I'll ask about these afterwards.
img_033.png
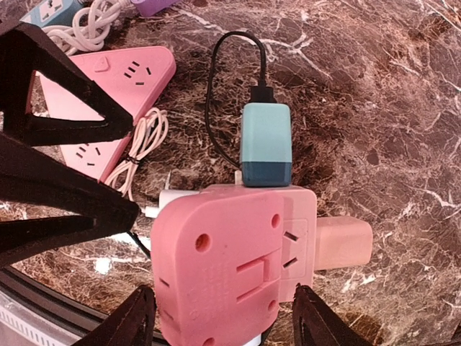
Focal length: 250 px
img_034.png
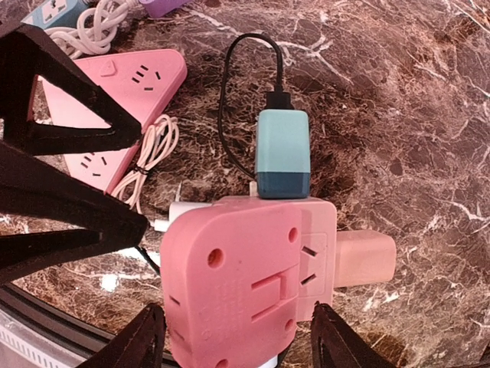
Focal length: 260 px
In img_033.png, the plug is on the left.
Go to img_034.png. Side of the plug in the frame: left.
